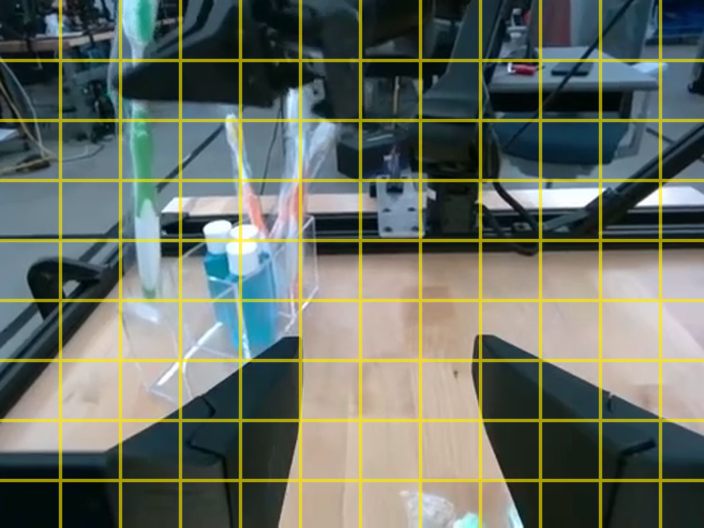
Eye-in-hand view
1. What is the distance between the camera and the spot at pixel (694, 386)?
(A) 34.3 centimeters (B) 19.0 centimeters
A
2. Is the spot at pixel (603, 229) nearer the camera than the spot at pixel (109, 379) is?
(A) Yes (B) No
B
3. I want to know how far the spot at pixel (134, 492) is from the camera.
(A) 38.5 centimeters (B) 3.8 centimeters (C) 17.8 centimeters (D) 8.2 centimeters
B
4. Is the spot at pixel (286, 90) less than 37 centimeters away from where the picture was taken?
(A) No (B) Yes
B
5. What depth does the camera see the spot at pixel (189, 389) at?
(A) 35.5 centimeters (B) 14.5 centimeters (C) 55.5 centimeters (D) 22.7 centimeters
A
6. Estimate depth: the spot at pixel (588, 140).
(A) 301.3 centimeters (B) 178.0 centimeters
B
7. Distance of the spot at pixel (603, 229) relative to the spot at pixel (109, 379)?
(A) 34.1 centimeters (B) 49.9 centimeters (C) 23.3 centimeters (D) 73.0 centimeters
B
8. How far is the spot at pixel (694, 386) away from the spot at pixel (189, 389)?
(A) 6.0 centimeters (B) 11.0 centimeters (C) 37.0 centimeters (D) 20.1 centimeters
C
